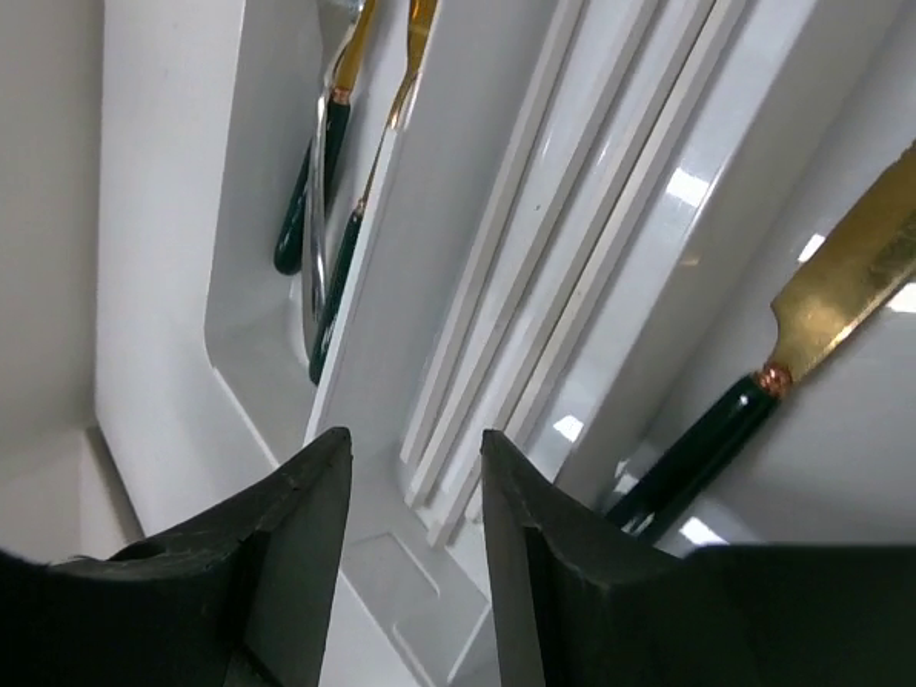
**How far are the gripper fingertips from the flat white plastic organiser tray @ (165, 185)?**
Approximately 349 mm

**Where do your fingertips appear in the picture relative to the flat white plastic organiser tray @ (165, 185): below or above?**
Below

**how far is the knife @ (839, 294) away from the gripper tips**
Approximately 95 mm

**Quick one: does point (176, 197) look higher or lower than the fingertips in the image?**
Higher

